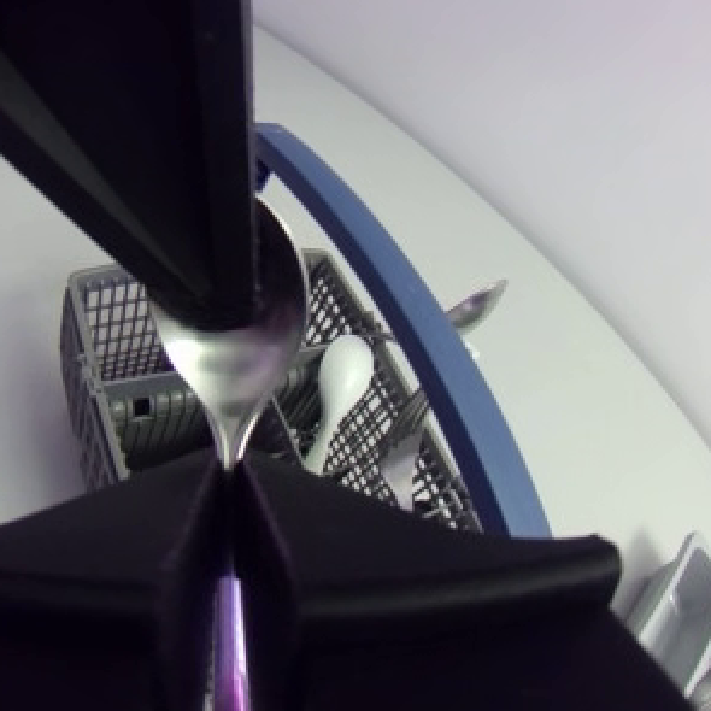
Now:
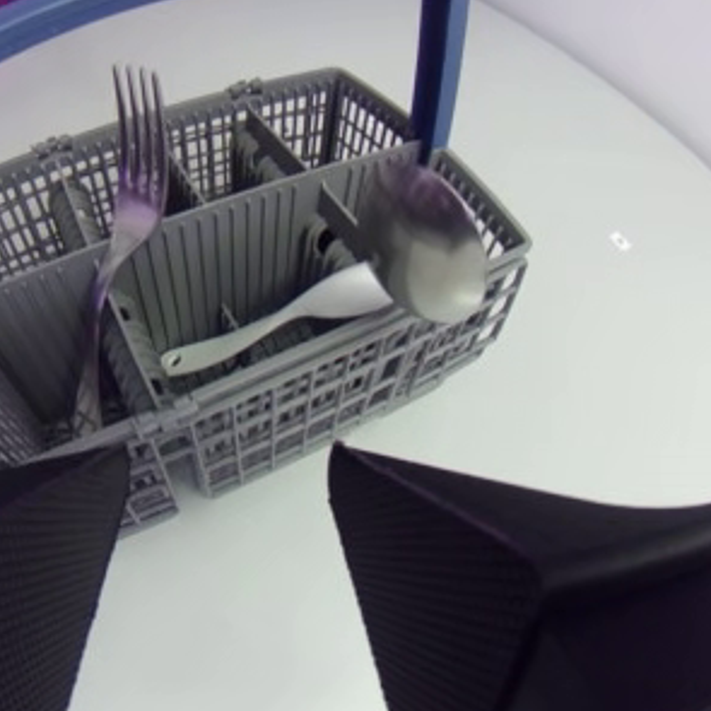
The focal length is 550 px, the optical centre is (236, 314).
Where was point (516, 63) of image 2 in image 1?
[379, 161]
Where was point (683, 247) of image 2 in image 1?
[526, 346]
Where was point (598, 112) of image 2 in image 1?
[453, 212]
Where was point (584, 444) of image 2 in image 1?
hidden
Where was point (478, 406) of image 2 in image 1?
hidden
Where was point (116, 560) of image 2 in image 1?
hidden
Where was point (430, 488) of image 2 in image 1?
on the gripper
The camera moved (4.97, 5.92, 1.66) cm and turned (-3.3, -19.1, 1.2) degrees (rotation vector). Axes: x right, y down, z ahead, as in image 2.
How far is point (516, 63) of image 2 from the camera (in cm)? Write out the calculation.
Match in image 1: (379, 161)
Lens distortion: too large to triangulate
Depth ~ 52.9 cm
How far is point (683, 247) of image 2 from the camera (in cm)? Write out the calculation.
Match in image 1: (526, 346)
Lens distortion: too large to triangulate
Depth ~ 36.2 cm
